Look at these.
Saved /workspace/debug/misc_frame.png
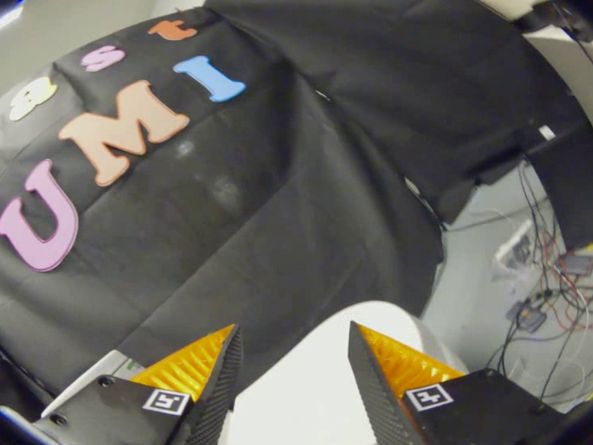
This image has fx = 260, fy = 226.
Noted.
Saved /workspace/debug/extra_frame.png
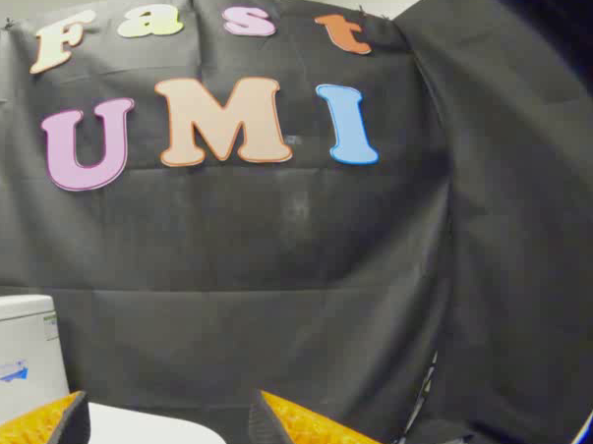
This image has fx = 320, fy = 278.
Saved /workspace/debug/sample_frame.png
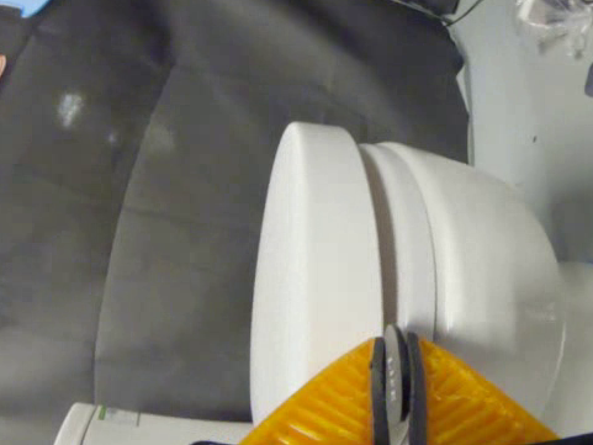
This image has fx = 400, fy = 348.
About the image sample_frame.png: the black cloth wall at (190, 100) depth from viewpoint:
79 cm
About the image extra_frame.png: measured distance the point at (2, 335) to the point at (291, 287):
72 cm
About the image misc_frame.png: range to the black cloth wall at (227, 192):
75 cm
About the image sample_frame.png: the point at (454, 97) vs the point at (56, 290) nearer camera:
The point at (56, 290)
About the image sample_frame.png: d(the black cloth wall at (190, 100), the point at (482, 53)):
65 cm
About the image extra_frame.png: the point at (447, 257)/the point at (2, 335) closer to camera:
The point at (2, 335)
